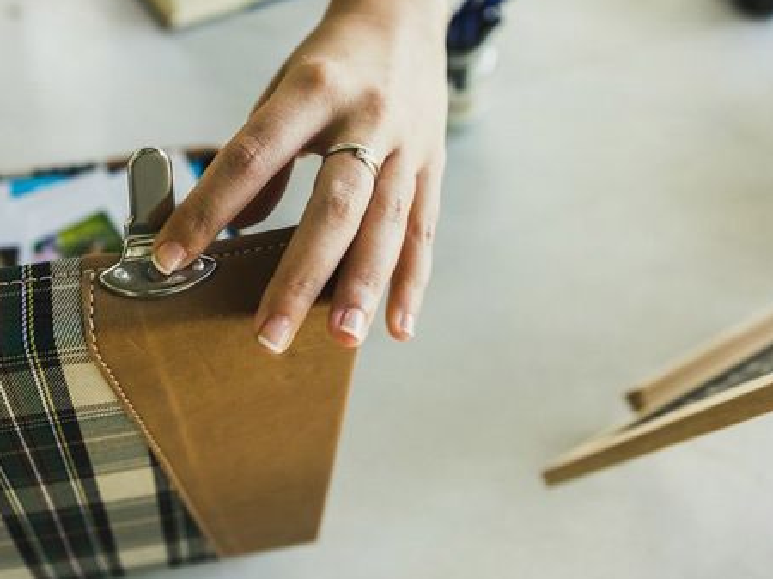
Input: what depth is the silver metal clasp at
Answer in inches. Digits only.
Output: 23.2
